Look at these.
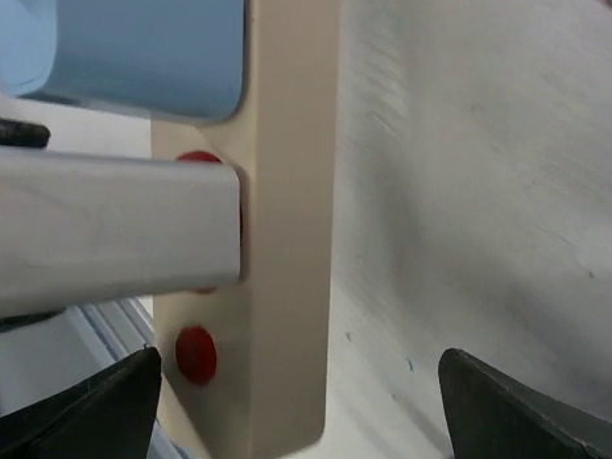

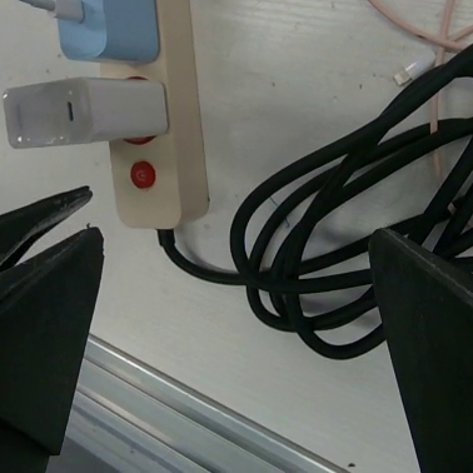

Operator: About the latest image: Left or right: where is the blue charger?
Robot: left
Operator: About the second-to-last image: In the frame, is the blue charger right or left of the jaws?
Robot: left
